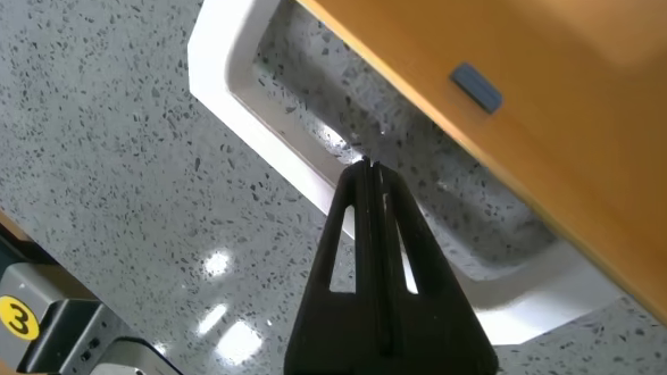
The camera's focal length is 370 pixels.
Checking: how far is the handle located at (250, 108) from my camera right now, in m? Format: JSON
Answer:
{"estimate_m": 0.131}
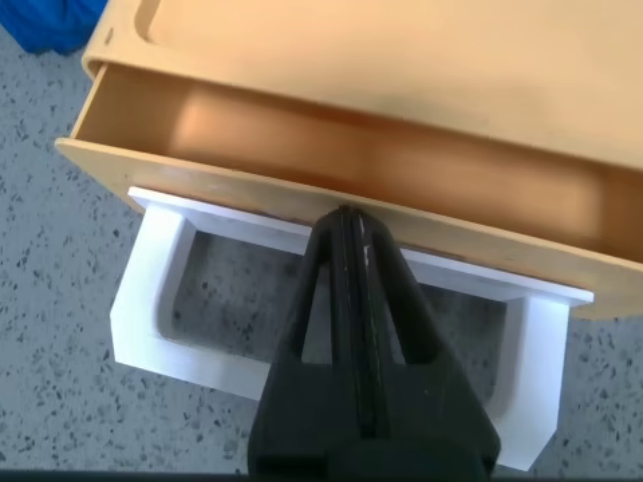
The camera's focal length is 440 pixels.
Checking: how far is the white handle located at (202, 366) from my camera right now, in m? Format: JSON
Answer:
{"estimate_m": 0.140}
